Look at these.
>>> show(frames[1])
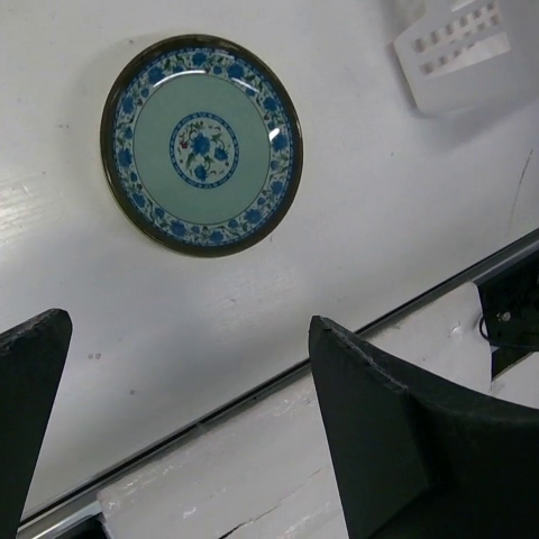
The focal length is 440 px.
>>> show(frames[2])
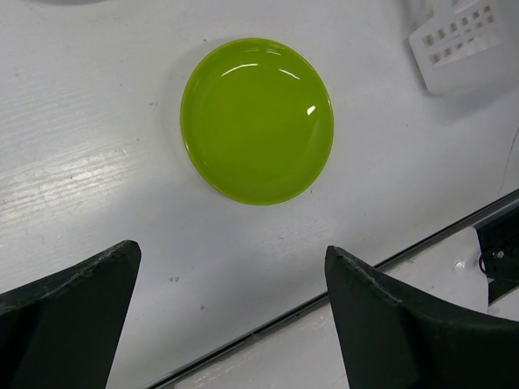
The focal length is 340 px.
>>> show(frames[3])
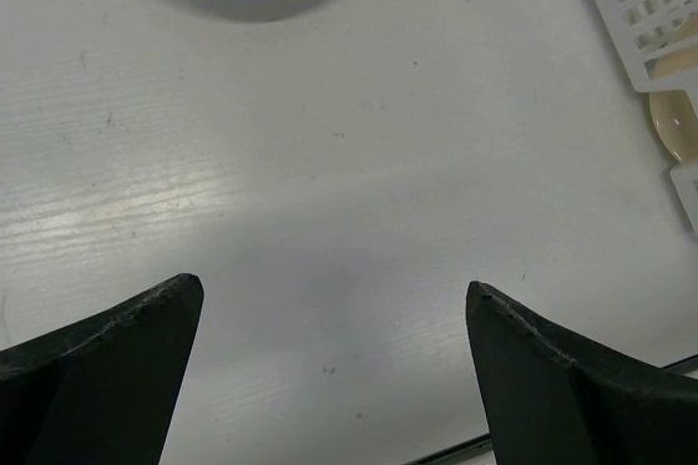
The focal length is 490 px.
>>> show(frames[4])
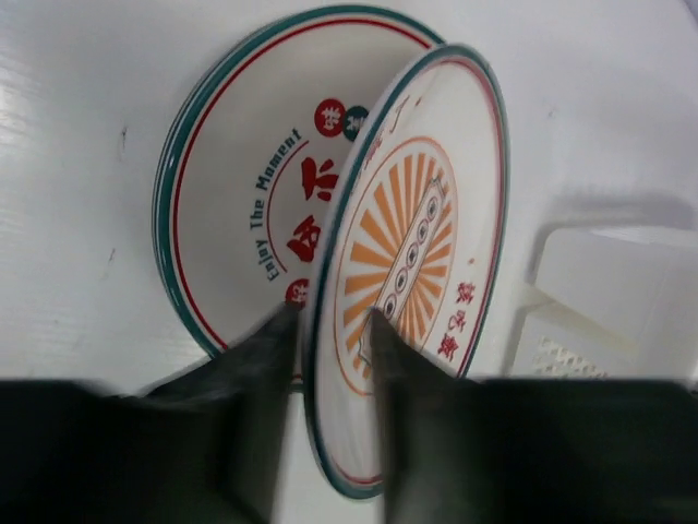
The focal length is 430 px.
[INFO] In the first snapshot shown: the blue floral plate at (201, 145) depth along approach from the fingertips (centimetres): 18.8
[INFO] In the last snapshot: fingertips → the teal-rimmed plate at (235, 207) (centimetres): 7.8
